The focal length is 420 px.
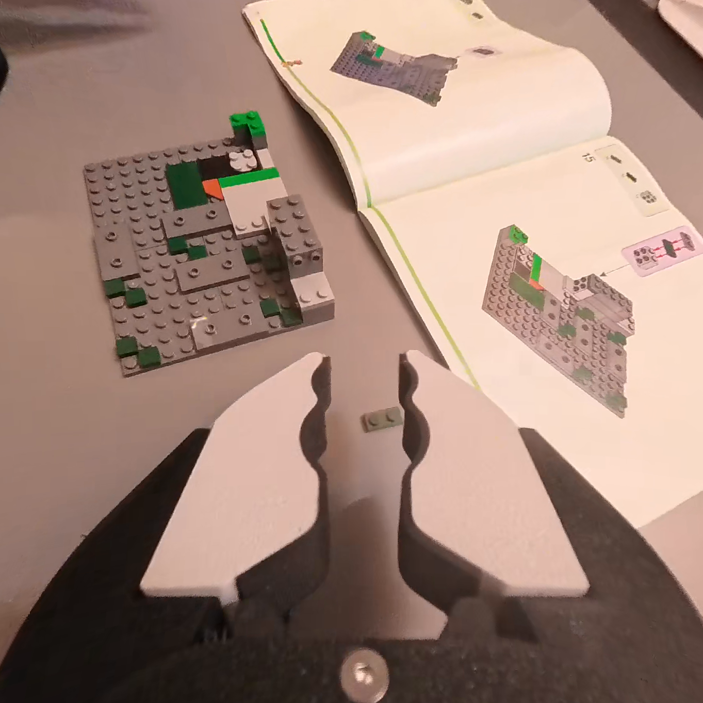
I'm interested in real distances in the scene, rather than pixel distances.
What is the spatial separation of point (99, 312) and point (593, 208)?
0.880 ft

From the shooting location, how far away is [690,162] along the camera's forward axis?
27.1cm

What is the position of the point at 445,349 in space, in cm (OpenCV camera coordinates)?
(4.5, 0.0, 19.7)

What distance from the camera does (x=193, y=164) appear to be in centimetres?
23.6

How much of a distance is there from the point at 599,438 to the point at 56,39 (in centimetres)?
39.1

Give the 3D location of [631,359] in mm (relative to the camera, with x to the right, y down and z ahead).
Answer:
(139, 5, 201)

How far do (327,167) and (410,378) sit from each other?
17.9 centimetres

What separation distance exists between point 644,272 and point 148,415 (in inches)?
10.25

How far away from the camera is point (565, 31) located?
0.327 m

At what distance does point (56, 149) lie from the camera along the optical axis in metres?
0.244

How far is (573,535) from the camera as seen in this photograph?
0.067m

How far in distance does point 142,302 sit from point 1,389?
0.067 meters

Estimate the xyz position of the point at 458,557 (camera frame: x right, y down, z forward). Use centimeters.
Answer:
(1.7, 3.4, 6.4)

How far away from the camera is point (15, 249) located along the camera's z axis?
213 mm

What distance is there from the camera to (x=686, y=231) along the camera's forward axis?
240 millimetres

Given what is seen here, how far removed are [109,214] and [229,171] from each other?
0.065 meters

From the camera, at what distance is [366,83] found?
0.262m

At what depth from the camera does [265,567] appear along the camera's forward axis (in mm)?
64
